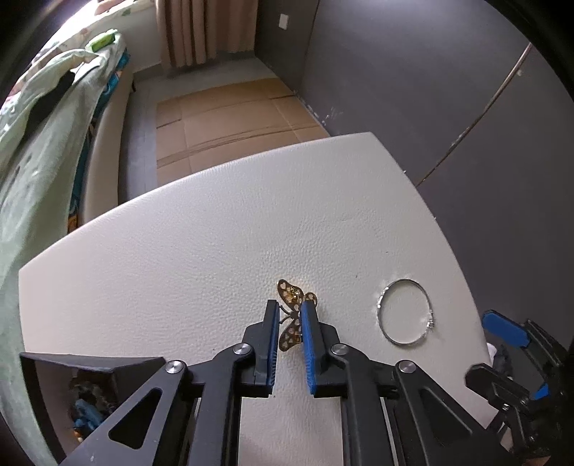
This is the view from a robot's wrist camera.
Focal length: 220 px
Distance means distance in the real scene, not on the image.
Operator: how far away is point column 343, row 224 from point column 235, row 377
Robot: 130 millimeters.
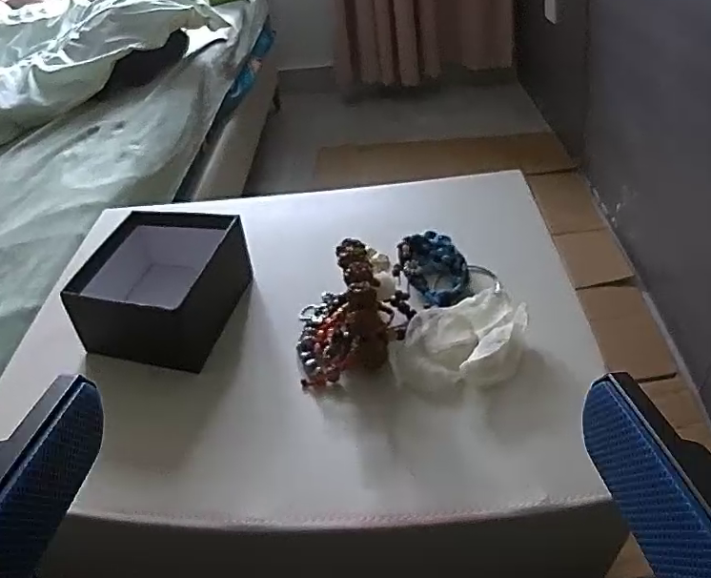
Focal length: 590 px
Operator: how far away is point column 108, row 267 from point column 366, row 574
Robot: 299 millimeters.
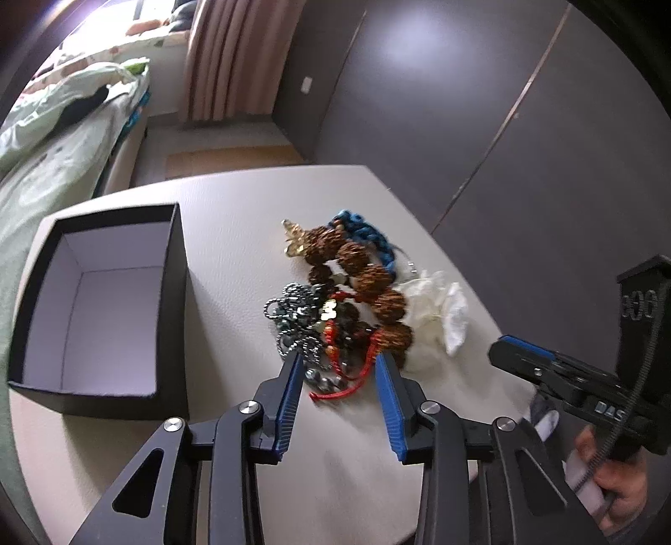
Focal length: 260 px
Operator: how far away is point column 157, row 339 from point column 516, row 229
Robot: 623 millimeters.
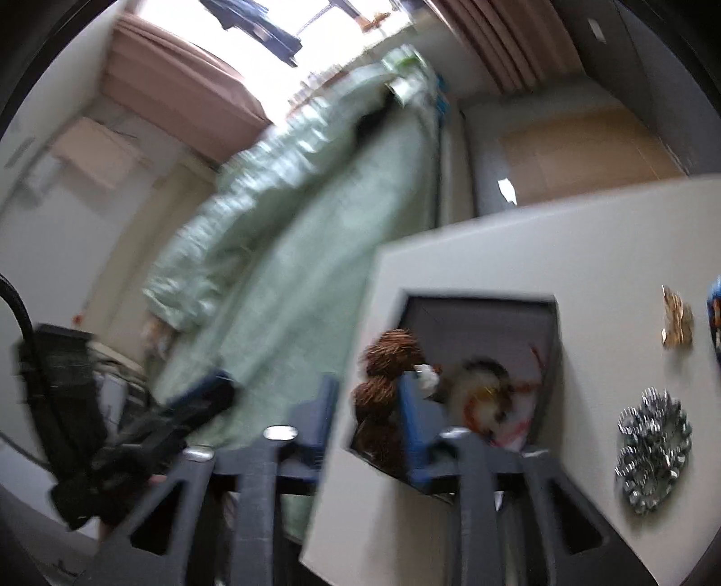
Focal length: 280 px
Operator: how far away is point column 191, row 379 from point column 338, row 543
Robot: 633 millimeters.
